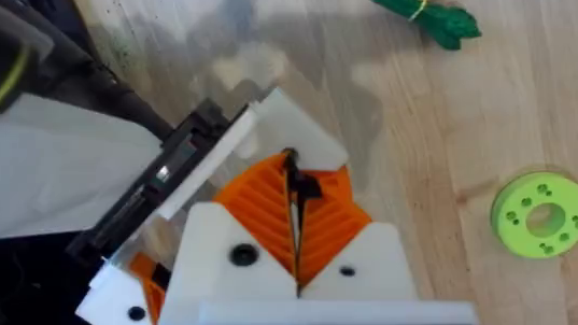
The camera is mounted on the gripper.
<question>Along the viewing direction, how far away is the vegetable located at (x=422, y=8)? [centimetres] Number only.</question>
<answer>32.3</answer>
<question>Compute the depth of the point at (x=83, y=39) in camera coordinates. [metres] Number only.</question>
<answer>0.358</answer>
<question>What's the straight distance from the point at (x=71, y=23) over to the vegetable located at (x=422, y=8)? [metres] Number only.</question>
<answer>0.307</answer>
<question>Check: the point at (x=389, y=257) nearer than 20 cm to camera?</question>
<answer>yes</answer>
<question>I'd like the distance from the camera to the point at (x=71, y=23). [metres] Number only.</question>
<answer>0.352</answer>
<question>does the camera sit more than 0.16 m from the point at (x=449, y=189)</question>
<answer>yes</answer>
